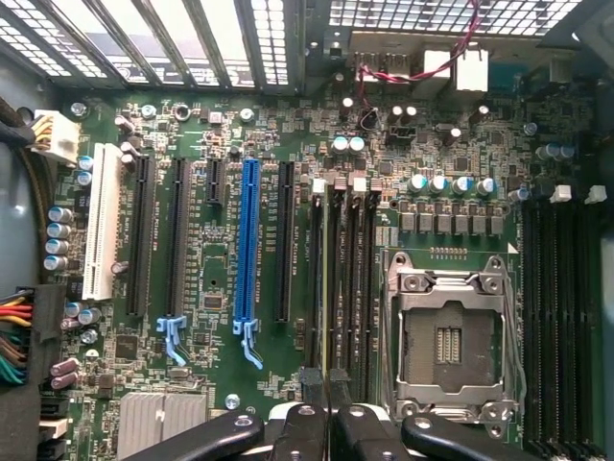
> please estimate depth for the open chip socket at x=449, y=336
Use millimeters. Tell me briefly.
The z-distance from the camera to the open chip socket at x=449, y=336 is 215 mm.
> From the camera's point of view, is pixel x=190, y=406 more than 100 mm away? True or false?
true
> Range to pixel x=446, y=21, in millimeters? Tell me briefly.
From the viewpoint of this photo, pixel x=446, y=21 is 185 mm away.
